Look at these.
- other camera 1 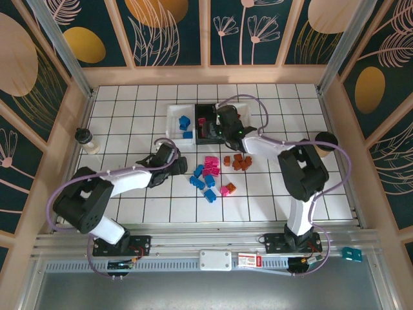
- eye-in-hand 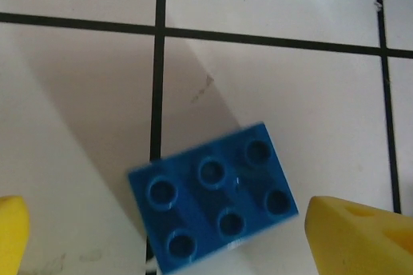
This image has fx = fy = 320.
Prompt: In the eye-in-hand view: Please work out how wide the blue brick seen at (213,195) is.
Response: Approximately 30 mm.

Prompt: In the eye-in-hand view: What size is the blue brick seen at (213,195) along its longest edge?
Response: Approximately 46 mm.

